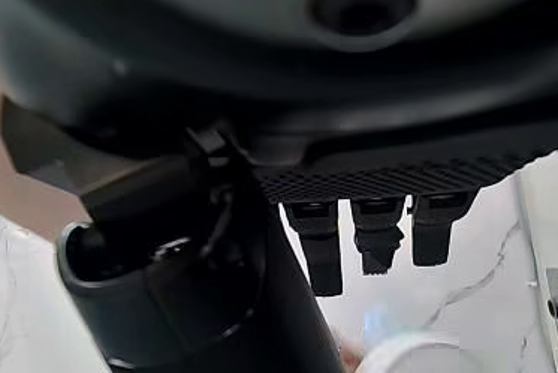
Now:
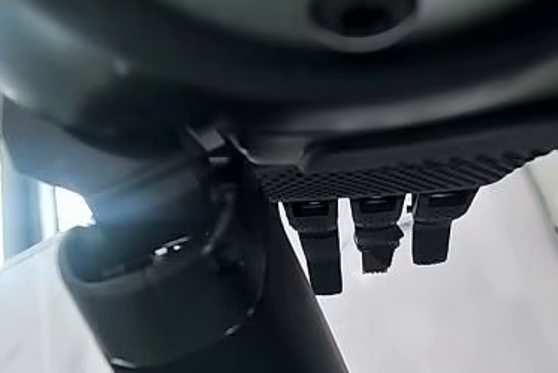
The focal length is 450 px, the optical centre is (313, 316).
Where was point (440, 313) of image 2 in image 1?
hidden
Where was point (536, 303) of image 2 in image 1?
hidden
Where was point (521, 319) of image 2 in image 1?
hidden
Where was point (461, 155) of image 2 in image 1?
on the gripper
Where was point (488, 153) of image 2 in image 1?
on the gripper
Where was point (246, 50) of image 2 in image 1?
on the gripper
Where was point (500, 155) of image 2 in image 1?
on the gripper
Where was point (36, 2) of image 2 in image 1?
on the gripper
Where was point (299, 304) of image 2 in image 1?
on the gripper
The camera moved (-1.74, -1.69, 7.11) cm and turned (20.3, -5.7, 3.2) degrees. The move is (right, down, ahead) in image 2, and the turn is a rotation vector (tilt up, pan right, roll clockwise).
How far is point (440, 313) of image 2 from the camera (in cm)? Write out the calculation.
In image 1: hidden, so can't triangulate
Depth ≈ 67.1 cm
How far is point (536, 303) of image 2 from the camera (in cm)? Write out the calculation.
In image 1: hidden, so can't triangulate
Depth ≈ 61.7 cm
